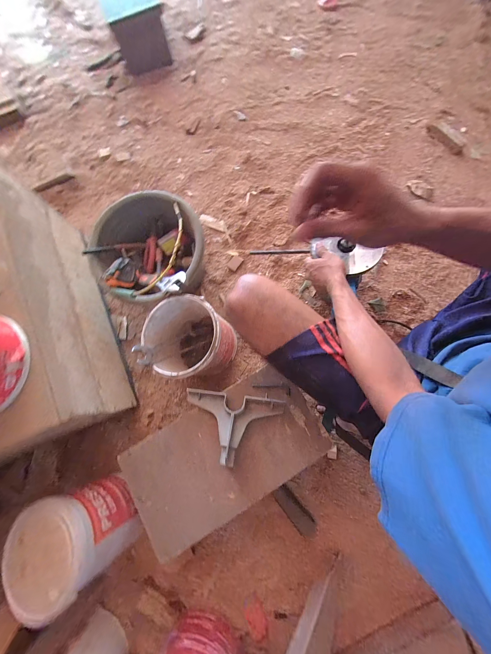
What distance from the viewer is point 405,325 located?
66.4 cm

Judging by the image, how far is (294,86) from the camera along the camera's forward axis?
2.964 ft

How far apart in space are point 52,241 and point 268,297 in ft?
1.962

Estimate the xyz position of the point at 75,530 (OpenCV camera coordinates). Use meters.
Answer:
(-0.318, 0.381, 0.443)

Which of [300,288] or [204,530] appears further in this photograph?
[300,288]

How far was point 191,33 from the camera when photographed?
113.4 cm

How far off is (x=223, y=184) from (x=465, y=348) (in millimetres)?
810

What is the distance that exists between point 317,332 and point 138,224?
575 millimetres

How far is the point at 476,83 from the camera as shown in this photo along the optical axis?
0.851m

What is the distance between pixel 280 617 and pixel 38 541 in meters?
0.541

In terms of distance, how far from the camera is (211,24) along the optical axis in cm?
104.7

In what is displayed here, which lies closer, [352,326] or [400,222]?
[400,222]

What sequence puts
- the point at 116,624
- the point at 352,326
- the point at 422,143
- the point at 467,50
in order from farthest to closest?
the point at 467,50 → the point at 422,143 → the point at 116,624 → the point at 352,326

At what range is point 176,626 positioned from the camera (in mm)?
497

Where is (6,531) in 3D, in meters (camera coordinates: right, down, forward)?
(-0.547, 0.467, 0.542)

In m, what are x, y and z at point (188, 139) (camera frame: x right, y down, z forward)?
(-0.209, -0.687, 0.867)

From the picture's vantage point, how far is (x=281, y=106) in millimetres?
885

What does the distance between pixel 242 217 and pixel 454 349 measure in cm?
64.7

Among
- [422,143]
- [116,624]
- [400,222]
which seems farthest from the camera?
[422,143]

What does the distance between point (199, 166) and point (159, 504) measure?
3.296 feet

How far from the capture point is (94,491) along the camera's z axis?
52.6 centimetres

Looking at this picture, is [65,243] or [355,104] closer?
[65,243]

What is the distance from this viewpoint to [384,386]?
0.294m
